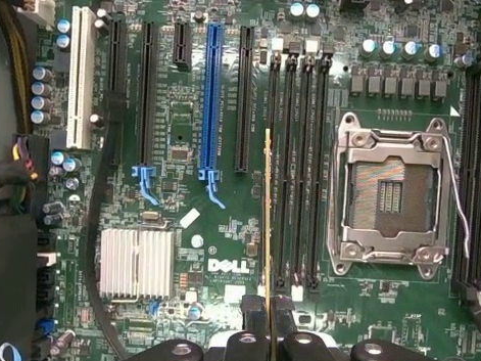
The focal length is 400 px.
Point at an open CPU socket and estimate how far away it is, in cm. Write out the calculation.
Location: (388, 189)
Edges: (386, 263), (393, 130)
Size in pixels = √((393 - 386)² + (263 - 130)²) = 133 px
Actual size ≈ 8.3 cm
Depth = focal length × actual size / size in pixels = 400 × 8.3 / 133 = 25.0 cm
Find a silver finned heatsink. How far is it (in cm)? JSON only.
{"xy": [137, 263], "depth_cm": 25.3}
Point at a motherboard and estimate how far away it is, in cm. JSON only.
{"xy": [178, 88], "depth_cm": 25.6}
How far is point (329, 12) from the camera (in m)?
0.254
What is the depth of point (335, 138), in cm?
24.5
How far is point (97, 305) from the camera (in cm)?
25.6
